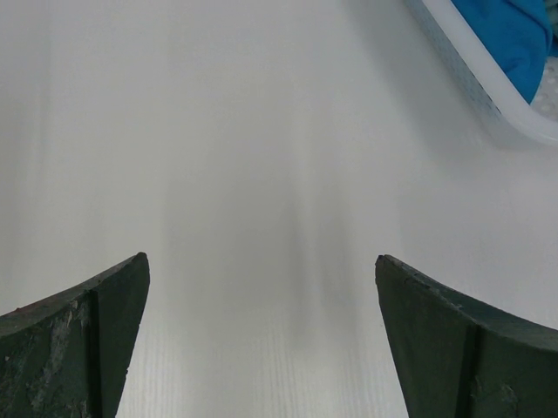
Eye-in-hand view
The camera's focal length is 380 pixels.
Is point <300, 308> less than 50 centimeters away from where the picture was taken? yep
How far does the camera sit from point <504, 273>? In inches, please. 11 inches
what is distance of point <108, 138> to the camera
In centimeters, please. 38 centimeters
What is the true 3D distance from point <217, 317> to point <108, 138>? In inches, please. 9 inches
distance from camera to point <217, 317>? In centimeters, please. 31 centimeters
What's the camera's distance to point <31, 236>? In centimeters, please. 37 centimeters
